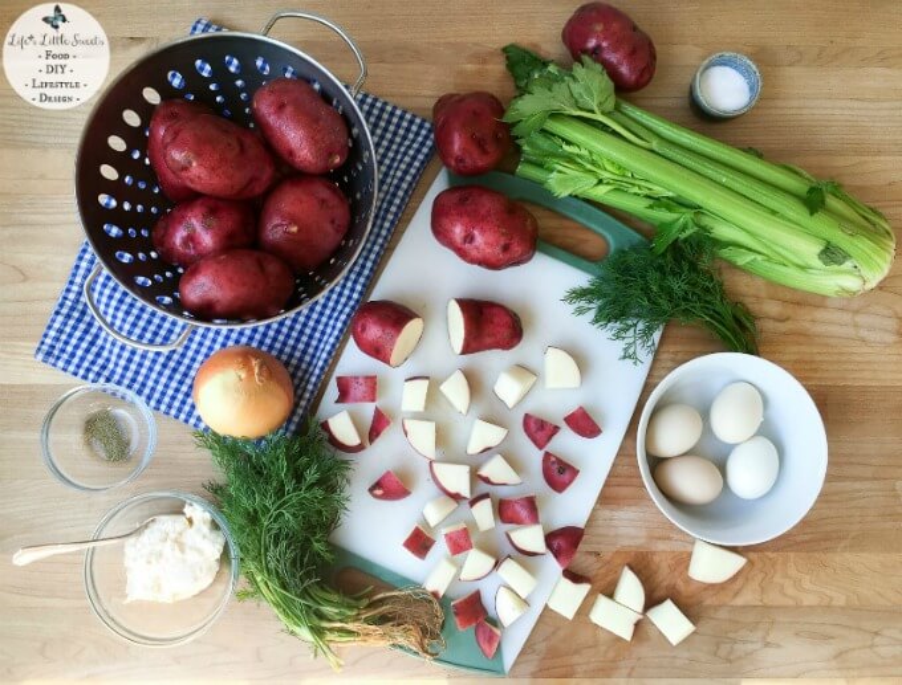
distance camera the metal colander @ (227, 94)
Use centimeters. 88.8 cm.
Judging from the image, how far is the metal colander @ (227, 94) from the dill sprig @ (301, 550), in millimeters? 409 mm.
